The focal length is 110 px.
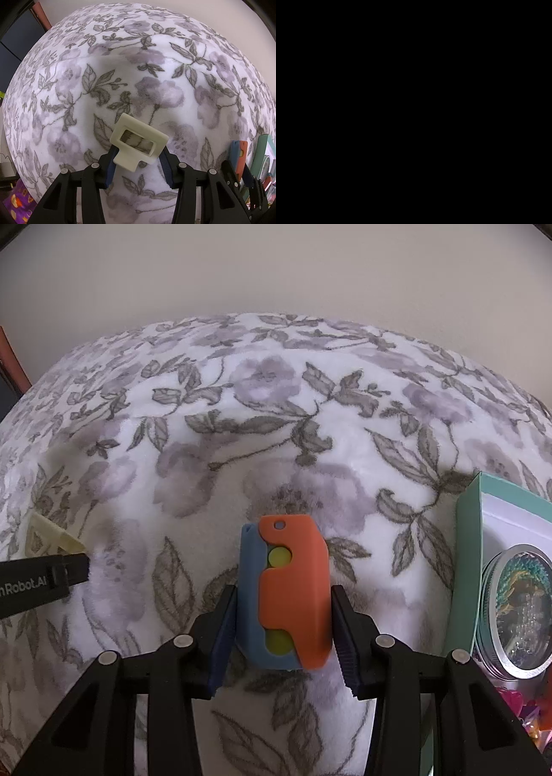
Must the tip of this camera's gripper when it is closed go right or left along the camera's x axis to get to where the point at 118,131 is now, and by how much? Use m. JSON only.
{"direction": "left", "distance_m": 0.018}

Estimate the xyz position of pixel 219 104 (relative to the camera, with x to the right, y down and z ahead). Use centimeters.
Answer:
(13.2, -2.2, 13.1)

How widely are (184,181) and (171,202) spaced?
9.0 centimetres

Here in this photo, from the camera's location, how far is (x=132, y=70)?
14.6cm

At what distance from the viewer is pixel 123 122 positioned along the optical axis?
9.8 centimetres

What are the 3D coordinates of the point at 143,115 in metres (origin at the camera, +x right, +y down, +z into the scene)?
(0.007, -0.004, 0.133)

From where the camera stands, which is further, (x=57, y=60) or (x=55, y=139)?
(x=57, y=60)

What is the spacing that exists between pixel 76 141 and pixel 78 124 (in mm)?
24

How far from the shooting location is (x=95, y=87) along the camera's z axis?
143mm

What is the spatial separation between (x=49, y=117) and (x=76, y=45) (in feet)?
0.56

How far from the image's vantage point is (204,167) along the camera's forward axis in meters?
0.12

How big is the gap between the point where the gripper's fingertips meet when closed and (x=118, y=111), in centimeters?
5.0

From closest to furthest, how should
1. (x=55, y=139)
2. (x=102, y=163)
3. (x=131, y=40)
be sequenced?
(x=102, y=163) → (x=55, y=139) → (x=131, y=40)

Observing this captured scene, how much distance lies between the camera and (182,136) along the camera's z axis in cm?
12.6

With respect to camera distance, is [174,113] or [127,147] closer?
[127,147]

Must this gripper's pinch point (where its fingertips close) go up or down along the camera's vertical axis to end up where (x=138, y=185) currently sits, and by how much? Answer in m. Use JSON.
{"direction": "down", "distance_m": 0.051}

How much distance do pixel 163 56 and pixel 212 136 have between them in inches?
5.69

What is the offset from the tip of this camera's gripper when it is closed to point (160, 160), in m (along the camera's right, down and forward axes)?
(0.024, 0.009, -0.029)

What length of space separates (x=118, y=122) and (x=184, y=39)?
21.3 cm

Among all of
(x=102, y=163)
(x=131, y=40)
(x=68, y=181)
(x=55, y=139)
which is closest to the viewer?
(x=68, y=181)

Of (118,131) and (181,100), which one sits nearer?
(118,131)

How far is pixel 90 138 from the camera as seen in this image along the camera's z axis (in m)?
0.13

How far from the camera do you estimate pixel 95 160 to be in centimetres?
12.4

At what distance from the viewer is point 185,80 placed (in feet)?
0.46

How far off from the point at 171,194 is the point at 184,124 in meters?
0.10

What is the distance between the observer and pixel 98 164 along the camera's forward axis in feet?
0.25

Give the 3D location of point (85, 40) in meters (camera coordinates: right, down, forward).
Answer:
(-0.121, -0.182, 0.173)
